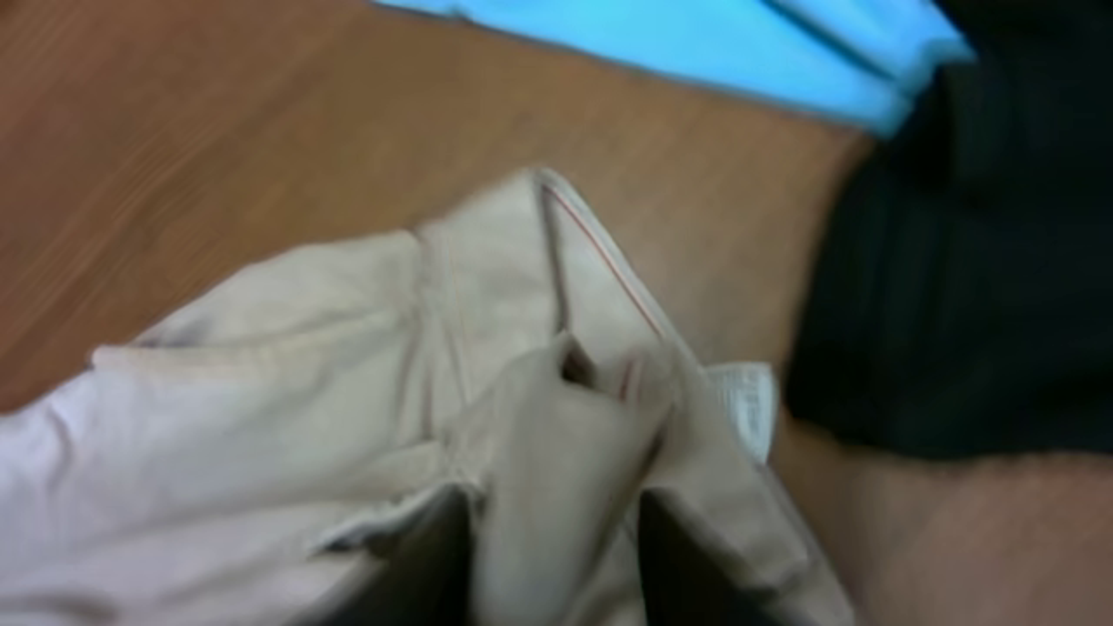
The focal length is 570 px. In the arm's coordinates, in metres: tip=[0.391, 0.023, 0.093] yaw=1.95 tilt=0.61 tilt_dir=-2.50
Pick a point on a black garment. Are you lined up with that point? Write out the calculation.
Black garment: at (952, 359)
Going straight down, the gripper lands at: (605, 459)
Error right in the image ~ 0.108 m
Error up in the image ~ 0.032 m
Image right, in the arm's axes = (cos(yaw), sin(yaw)) = (cos(1.95), sin(1.95)) = (-0.370, 0.929)
Image up, in the arm's axes = (-sin(yaw), cos(yaw)) = (-0.929, -0.370)
Move = error right * image right + error up * image up = 0.108 * (-0.370, 0.929) + 0.032 * (-0.929, -0.370) = (-0.070, 0.088) m
Target = tip + move = (0.391, 0.023) + (-0.070, 0.088) = (0.321, 0.111) m
Distance to move = sqrt((-0.070)**2 + 0.088**2) = 0.112 m
Lined up (within 0.02 m)? 0.112 >= 0.02, so no
